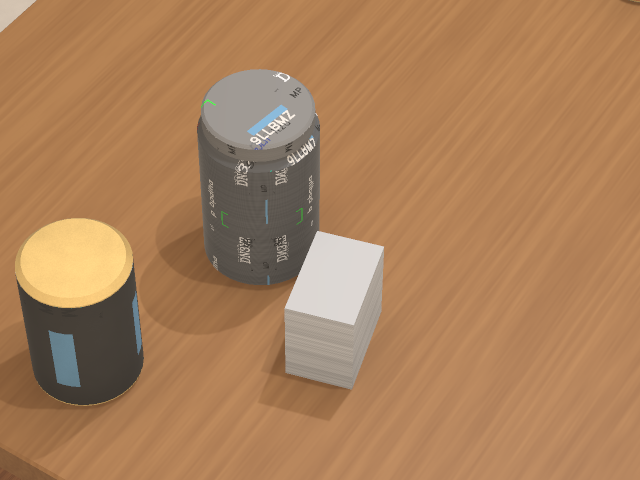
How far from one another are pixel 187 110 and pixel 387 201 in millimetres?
176

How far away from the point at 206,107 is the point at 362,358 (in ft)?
0.65

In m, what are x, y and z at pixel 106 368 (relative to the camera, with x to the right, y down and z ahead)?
(-0.137, 0.083, 1.196)

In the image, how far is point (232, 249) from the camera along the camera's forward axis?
1265 millimetres

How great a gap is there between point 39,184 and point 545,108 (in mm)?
384

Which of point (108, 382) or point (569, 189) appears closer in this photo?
point (108, 382)

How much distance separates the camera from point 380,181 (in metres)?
1.36

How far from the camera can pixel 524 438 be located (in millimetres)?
1209

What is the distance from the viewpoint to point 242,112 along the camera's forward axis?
1.21m

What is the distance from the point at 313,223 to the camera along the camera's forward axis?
127.2cm

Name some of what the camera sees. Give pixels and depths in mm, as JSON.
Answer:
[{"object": "jar", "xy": [259, 175], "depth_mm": 1203}]

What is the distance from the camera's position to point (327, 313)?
1.19 meters

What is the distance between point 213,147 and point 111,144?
194 millimetres

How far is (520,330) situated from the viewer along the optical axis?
1268 mm

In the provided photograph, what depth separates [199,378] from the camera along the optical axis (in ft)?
4.07

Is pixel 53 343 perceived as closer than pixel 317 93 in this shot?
Yes

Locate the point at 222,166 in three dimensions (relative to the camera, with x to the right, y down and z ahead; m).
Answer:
(-0.063, -0.048, 1.207)

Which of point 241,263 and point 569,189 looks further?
point 569,189
